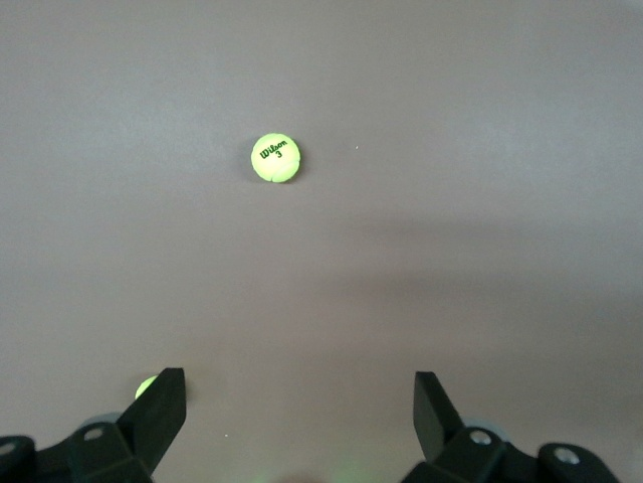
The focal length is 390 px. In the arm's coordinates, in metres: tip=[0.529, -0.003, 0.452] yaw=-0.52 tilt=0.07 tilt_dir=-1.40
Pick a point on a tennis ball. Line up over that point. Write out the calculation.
Tennis ball: at (275, 156)
Going straight down, the gripper lands at: (305, 244)
Gap right in the picture ≈ -0.036 m
Gap up in the picture ≈ 0.131 m
Picture right, in the arm's axes = (cos(yaw), sin(yaw)) = (cos(-0.52), sin(-0.52)) = (0.868, -0.497)
Picture up, in the arm's axes = (-sin(yaw), cos(yaw)) = (0.497, 0.868)
Move = gap right · picture right + gap up · picture up = -0.036 · (0.868, -0.497) + 0.131 · (0.497, 0.868) = (0.034, 0.132) m
New position = tip + move = (0.529, -0.003) + (0.034, 0.132) = (0.563, 0.129) m
Distance to move = √(0.034² + 0.132²) = 0.136 m
Lined up already (within 0.02 m)? 0.136 ≥ 0.02, so no
